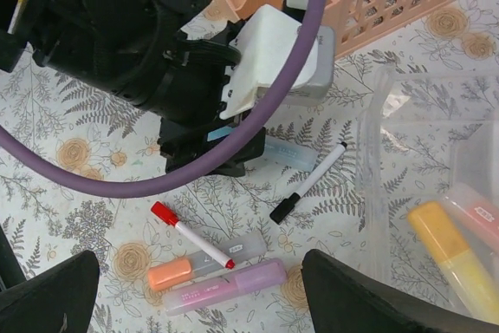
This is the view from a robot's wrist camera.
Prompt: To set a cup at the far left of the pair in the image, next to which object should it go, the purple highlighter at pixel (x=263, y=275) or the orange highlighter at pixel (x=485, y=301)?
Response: the purple highlighter

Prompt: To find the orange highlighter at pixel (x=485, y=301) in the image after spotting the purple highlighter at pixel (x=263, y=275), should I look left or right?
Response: right

